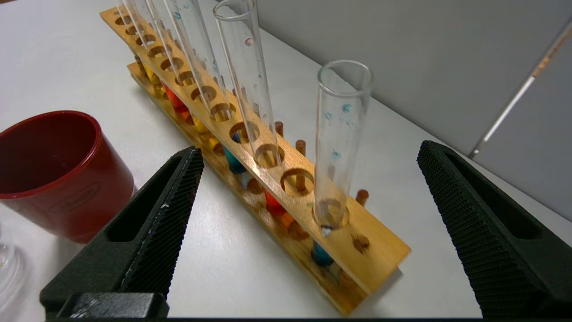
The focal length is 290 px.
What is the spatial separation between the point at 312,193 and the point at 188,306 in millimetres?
136

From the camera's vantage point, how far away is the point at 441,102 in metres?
0.308

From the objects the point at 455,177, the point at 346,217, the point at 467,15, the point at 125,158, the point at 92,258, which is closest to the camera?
the point at 92,258

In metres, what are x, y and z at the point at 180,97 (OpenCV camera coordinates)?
(-0.093, -0.058, 0.250)

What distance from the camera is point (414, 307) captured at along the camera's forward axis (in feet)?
0.732

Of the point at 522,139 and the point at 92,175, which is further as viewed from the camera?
the point at 522,139

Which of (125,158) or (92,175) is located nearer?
(92,175)

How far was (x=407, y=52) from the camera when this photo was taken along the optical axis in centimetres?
30.9

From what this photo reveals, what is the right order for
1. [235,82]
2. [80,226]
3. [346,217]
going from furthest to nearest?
[80,226] → [346,217] → [235,82]

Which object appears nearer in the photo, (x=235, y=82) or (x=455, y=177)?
(x=455, y=177)

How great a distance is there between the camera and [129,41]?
30.0cm

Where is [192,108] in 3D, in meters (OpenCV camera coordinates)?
(-0.078, -0.046, 0.238)

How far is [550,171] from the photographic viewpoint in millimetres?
258

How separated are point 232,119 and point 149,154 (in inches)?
5.80

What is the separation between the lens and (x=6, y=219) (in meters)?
0.269

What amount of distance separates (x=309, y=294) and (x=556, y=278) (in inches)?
7.25

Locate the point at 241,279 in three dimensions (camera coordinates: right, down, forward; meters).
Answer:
(-0.038, 0.093, 0.236)

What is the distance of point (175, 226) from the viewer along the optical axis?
95 mm

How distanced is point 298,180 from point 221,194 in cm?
11.8

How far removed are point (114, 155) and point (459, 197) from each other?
0.240m

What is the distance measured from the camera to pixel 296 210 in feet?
0.587

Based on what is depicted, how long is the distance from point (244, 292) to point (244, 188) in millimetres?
91

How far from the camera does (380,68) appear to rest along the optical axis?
35.0cm
